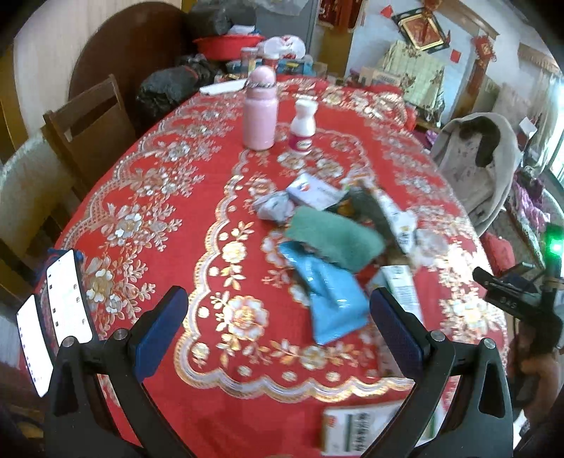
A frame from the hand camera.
The width of the green cloth seen at (x=347, y=243) is 2.0 in.
Out of the blue pouch and the pink flask, closest to the camera is the blue pouch.
